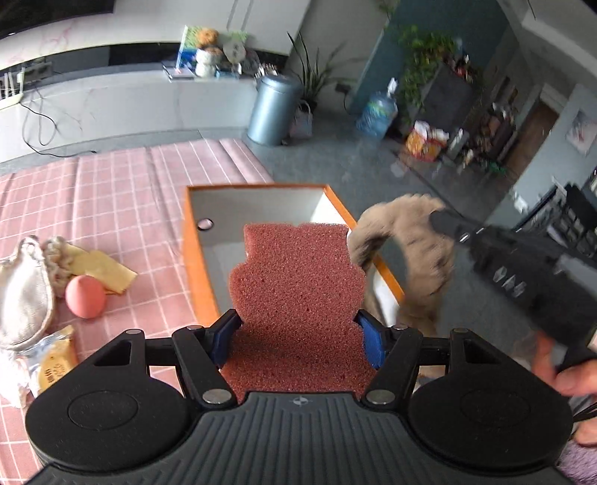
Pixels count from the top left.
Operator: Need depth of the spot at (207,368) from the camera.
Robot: 72 millimeters
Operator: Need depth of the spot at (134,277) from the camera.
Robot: 315 millimeters
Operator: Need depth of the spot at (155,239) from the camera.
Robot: 368 millimeters
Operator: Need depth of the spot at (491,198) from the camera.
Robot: 2600 millimeters
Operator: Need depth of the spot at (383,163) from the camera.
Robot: 1945 millimeters
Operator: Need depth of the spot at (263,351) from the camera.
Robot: 118 millimeters
